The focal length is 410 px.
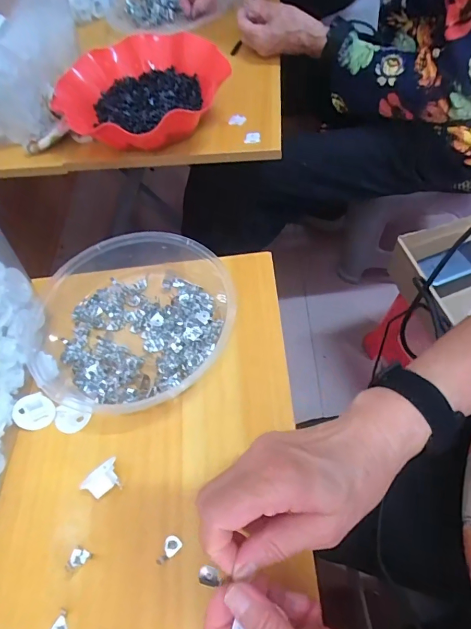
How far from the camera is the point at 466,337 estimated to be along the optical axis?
0.292 meters

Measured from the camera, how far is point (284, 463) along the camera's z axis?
23.1cm

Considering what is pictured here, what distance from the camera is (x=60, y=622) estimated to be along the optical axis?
0.284 m

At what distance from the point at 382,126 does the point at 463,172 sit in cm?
15.8

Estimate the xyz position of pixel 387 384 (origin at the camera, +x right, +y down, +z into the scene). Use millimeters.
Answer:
(105, 48, 281)

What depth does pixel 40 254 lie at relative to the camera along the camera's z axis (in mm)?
1175

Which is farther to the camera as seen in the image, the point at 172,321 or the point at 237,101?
the point at 237,101

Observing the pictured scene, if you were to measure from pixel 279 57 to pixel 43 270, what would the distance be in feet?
2.947

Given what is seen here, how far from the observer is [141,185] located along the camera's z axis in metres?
0.832

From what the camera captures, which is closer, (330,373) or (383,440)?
(383,440)

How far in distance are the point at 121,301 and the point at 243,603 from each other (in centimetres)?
29.0

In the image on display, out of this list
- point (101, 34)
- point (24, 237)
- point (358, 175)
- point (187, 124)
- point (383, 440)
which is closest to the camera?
point (383, 440)

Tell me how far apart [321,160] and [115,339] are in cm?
44.6

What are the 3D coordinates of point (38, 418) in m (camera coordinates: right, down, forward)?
(-0.175, 0.092, 0.363)

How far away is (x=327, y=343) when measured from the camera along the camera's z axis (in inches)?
36.98

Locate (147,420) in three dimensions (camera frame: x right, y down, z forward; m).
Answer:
(-0.077, 0.092, 0.356)

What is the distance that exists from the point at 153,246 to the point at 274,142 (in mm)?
237

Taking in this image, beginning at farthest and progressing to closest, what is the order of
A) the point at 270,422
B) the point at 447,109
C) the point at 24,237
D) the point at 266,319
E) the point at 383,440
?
1. the point at 24,237
2. the point at 447,109
3. the point at 266,319
4. the point at 270,422
5. the point at 383,440

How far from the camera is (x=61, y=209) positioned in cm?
110.1

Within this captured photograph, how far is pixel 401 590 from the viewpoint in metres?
0.415

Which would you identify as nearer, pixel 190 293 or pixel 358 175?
pixel 190 293

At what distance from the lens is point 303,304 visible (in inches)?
38.70

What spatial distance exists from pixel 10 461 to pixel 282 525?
25.1 centimetres
